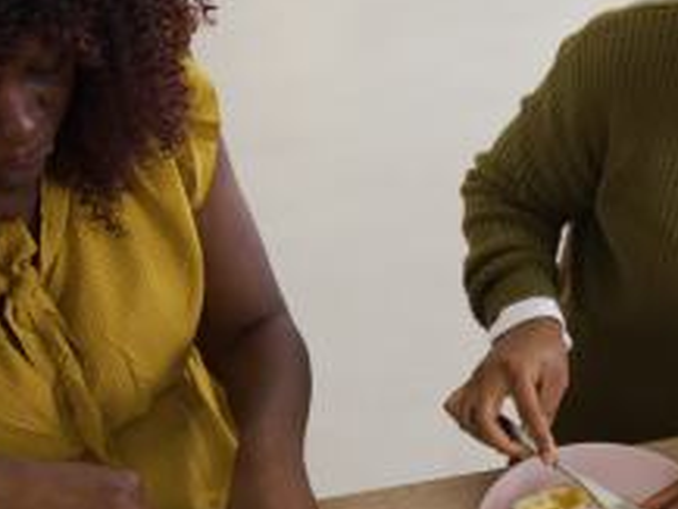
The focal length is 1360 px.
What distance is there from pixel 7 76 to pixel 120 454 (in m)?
0.51

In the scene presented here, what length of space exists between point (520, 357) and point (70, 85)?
0.48m

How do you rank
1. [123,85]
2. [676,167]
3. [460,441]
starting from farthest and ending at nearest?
[460,441], [676,167], [123,85]

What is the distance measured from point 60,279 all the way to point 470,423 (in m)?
0.39

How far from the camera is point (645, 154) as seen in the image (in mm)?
1382

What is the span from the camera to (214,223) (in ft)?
4.44

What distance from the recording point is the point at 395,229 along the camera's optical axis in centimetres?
307

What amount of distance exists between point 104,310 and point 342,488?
1.23 meters

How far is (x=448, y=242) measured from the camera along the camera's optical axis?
301 cm

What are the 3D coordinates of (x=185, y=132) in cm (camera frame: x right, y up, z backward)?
(-13, 11, -127)

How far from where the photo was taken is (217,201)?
1351mm

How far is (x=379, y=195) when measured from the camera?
3.18 metres

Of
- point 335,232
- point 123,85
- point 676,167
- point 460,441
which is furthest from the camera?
point 335,232

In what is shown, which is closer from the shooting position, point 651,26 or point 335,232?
point 651,26

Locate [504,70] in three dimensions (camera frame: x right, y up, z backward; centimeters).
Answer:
(44, 49, -360)

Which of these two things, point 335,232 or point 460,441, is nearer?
point 460,441

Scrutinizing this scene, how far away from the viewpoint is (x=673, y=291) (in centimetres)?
144

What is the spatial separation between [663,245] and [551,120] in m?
0.19

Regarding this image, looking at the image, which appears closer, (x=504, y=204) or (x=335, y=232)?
(x=504, y=204)

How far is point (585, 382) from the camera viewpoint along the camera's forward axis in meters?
1.63

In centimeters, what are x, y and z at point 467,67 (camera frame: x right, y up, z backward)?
(34, 50, -362)

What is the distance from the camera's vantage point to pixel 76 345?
1319 mm

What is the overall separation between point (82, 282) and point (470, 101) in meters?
2.31
